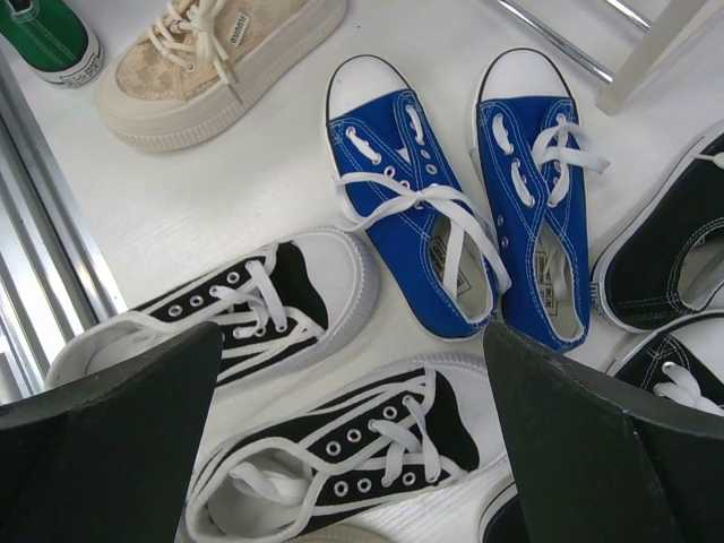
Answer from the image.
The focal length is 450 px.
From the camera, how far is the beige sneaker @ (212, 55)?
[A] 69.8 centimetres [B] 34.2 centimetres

[B]

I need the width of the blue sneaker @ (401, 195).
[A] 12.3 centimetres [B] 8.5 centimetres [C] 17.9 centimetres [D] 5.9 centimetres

[B]

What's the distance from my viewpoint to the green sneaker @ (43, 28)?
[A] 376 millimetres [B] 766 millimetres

[A]

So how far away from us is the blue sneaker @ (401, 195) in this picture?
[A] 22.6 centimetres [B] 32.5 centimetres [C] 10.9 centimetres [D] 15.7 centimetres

[B]

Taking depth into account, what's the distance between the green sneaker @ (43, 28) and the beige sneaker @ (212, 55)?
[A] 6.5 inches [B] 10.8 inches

[A]

